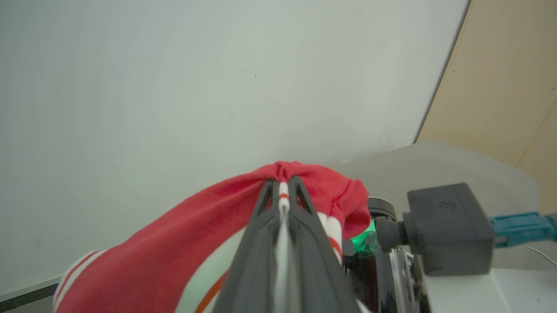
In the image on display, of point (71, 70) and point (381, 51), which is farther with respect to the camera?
point (381, 51)

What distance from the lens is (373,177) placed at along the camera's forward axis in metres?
0.683

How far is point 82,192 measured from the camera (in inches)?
20.30

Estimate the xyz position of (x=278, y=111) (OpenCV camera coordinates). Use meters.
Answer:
(-0.002, -0.196, 0.763)

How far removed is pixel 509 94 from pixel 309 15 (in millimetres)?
1182

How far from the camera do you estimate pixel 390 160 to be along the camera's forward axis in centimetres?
81.2

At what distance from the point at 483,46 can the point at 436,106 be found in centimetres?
37.3

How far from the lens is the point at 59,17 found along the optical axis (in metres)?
0.372

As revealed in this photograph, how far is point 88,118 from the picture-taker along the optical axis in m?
0.464

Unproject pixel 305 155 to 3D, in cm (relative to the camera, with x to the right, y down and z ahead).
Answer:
(12.0, -4.6, 94.3)

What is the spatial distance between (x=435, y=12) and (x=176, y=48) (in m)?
1.312

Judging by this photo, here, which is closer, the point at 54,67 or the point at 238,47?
the point at 54,67

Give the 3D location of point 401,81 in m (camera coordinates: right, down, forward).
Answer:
(0.681, -0.468, 1.157)

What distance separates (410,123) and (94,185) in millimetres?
1683

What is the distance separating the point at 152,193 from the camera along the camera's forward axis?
625 millimetres

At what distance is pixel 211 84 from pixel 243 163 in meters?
0.292

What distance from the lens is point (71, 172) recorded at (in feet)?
1.592

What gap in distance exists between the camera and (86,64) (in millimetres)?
426

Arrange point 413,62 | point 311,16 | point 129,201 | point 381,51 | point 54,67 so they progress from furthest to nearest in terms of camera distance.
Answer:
point 413,62, point 381,51, point 311,16, point 129,201, point 54,67

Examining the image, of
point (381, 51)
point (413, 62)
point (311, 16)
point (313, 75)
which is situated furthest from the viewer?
point (413, 62)

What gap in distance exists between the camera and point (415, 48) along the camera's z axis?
42.96 inches

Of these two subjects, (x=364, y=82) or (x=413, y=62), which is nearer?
(x=364, y=82)

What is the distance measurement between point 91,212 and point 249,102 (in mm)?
538
